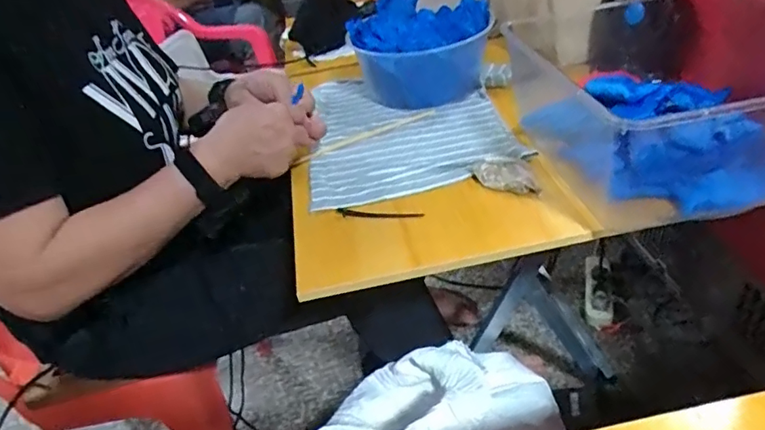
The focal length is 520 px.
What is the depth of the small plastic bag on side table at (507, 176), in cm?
61.4
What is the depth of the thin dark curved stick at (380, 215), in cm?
59.3
